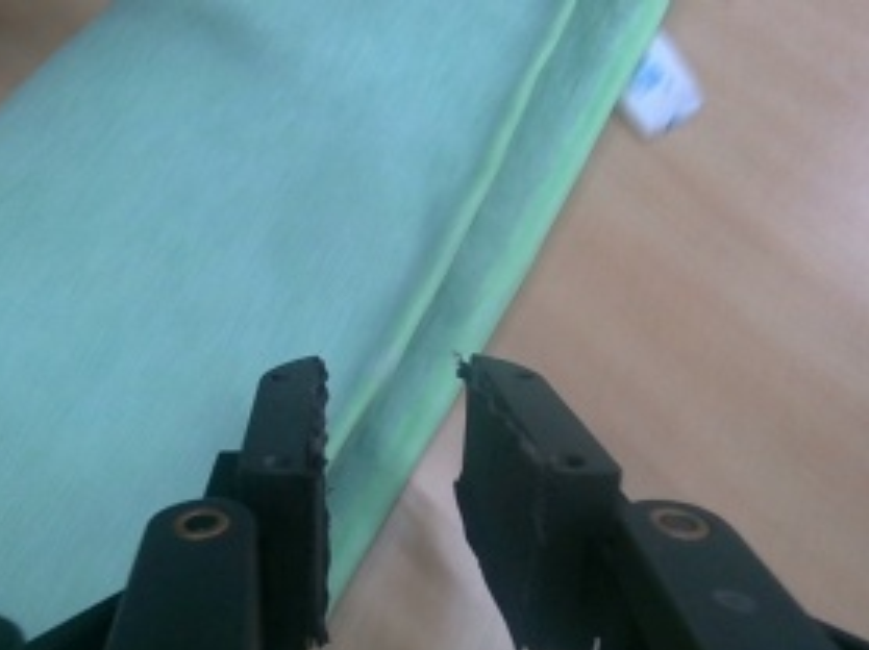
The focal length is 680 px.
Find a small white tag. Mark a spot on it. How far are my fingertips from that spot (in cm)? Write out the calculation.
Where the fingertips would meet: at (390, 414), depth ≈ 11.2 cm
Small white tag: at (664, 85), depth ≈ 18.2 cm
Forward = object depth - fingertip depth = 18.2 - 11.2 = 7.0 cm
Right of the fingertips ≈ 8.0 cm
Down from the fingertips ≈ -8.4 cm
Total distance = √(forward² + right² + down²) = √(7.0² + 8.0² + (-8.4)²) = 13.5 cm
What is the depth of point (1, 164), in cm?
16.9
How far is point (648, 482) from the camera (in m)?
0.138
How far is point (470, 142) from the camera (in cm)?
17.2
